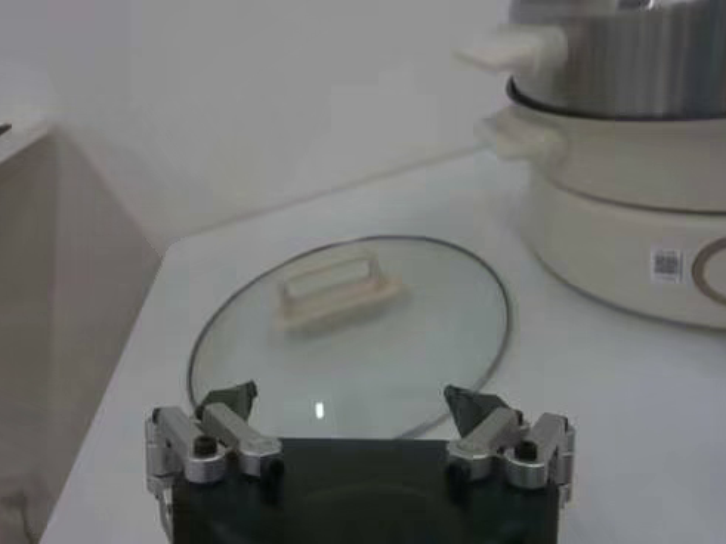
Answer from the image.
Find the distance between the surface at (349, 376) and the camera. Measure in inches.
14.8 inches
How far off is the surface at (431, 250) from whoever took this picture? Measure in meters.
0.491 meters
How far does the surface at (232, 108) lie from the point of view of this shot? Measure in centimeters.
60.9 centimeters
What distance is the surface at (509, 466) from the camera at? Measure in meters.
0.149 meters
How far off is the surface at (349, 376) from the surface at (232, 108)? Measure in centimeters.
40.2 centimeters
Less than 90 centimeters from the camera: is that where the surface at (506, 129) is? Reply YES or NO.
YES
